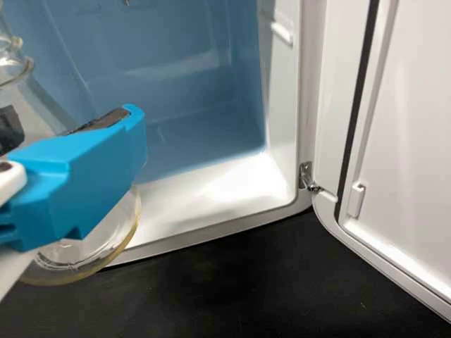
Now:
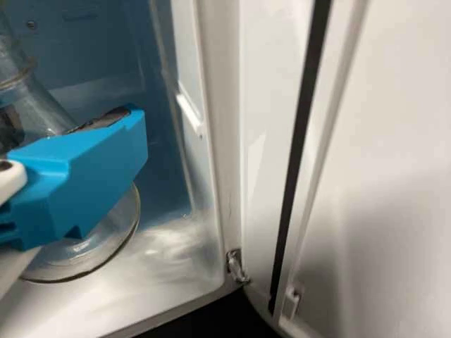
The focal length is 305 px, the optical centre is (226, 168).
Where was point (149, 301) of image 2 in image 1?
[245, 210]
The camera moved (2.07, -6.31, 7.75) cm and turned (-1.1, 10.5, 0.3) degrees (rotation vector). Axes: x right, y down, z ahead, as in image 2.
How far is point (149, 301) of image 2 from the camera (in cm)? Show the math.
In image 1: (245, 210)
Lens distortion: small
With the camera's turn undone = (245, 210) rotated by (1.1, -10.5, -0.3) degrees = (189, 204)
Shift in y = 204 - 301 = -97 px
Pixels from centre = 204 - 168 = 36 px
Depth = (focal length * move down - pixels from centre * move ahead) / shift = (305 * (-6.31) - 36 * 7.75) / (-97) = (-1924.55 - 279) / (-97) = -2203.55 / (-97) = 22.7 cm
